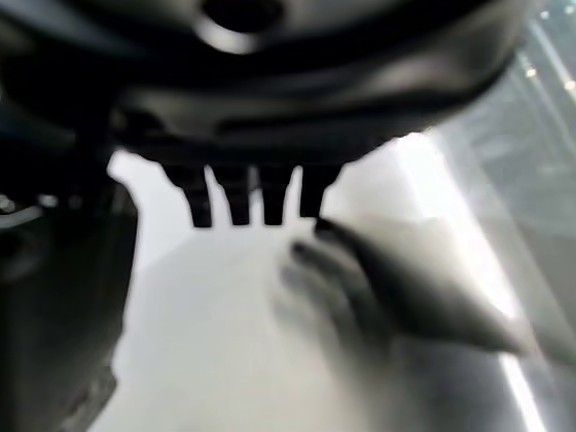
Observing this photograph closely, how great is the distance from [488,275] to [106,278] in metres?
0.171

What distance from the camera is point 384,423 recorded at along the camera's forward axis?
0.141 m

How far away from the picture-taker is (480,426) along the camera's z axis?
0.138m

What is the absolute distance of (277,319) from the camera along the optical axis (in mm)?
169

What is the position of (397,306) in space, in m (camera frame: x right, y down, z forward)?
(0.056, 0.047, 0.162)

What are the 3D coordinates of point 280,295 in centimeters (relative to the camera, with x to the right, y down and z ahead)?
(-0.5, 4.5, 17.3)

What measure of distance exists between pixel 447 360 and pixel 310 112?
14.6cm

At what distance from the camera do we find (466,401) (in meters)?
0.142

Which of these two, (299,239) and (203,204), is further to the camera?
(299,239)

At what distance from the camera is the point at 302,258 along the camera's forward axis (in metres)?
0.179

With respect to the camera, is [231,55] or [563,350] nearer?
[231,55]

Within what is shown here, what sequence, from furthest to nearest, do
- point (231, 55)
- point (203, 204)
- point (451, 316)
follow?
point (451, 316) → point (203, 204) → point (231, 55)

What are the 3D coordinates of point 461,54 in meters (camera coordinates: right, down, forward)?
(0.028, -0.026, 0.052)

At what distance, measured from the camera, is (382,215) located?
181 millimetres

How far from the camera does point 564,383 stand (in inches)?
5.58

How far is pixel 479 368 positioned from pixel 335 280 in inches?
2.98

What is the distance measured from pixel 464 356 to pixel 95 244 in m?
0.162

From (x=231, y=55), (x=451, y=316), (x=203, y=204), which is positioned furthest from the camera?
(x=451, y=316)

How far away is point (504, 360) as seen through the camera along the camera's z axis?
147 millimetres

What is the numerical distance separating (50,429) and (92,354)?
2.2 cm

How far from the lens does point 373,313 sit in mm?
162

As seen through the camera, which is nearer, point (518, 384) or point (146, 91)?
point (146, 91)
